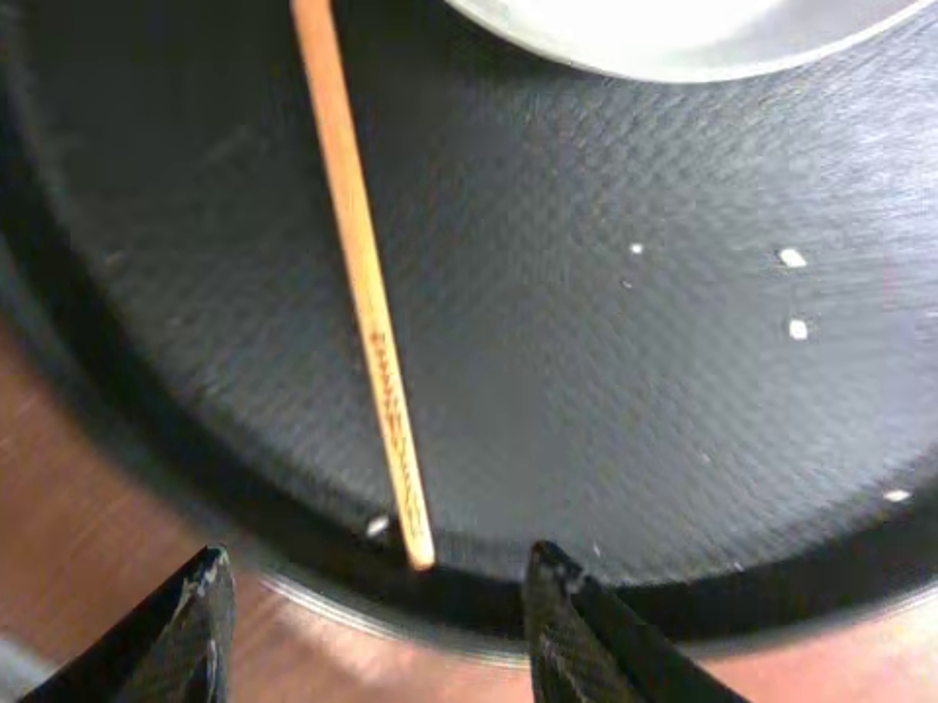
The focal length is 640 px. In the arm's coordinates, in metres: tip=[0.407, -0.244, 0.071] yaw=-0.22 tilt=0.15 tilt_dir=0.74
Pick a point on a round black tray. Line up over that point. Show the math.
Round black tray: at (774, 430)
Spot straight below the gripper: (355, 382)
Offset right in the image ≈ 0.127 m
Offset up in the image ≈ -0.020 m
Image right, in the arm's axes = (cos(yaw), sin(yaw)) = (cos(-0.22), sin(-0.22)) = (0.976, -0.218)
Image up, in the arm's axes = (-sin(yaw), cos(yaw)) = (0.218, 0.976)
Move = offset right * image right + offset up * image up = 0.127 * (0.976, -0.218) + (-0.020) * (0.218, 0.976) = (0.120, -0.047) m
Target = tip + move = (0.407, -0.244) + (0.120, -0.047) = (0.527, -0.291) m
Length of the move = sqrt(0.120^2 + (-0.047)^2) = 0.129 m
Already lined up (within 0.02 m)? 0.129 >= 0.02, so no
